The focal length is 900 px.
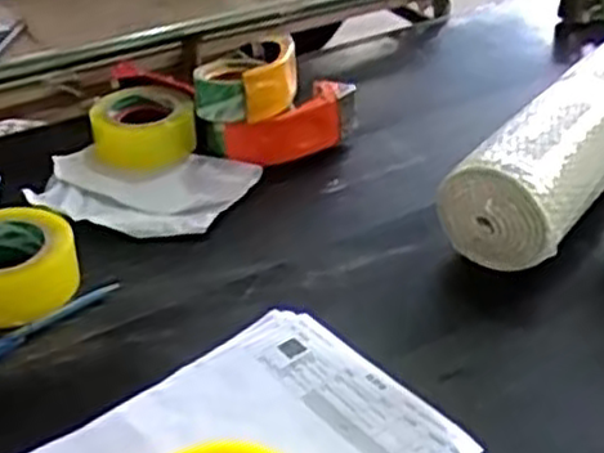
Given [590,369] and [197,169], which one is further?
[197,169]

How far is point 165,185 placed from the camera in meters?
0.971

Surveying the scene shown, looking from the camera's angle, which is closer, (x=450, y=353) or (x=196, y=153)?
(x=450, y=353)

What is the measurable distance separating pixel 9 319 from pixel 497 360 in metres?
0.420

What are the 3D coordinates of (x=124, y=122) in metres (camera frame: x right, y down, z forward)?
(-0.204, -0.119, 1.032)

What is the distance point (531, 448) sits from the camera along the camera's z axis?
0.676 metres

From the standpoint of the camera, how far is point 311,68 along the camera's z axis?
1.284 m

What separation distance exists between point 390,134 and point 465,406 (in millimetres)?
435

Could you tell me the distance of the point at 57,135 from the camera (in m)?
1.058

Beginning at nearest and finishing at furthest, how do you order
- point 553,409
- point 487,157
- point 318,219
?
1. point 553,409
2. point 487,157
3. point 318,219

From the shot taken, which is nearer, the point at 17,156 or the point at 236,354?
the point at 236,354

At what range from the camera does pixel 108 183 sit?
0.990 metres

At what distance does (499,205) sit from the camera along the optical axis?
32.13 inches

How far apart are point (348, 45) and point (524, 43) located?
0.253 meters

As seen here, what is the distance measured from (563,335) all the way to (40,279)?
1.512ft

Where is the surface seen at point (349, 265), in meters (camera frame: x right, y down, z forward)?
(0.045, 0.037, 0.860)

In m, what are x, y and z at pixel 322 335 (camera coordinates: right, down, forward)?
(0.017, 0.092, 0.766)

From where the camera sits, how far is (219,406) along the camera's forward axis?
70.3 centimetres

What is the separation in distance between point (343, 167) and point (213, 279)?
23.8 cm

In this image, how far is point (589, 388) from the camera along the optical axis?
2.404 feet

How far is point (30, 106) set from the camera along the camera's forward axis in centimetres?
112.0

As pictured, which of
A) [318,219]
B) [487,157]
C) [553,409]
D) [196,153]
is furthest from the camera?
[196,153]

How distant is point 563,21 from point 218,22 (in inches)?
20.87
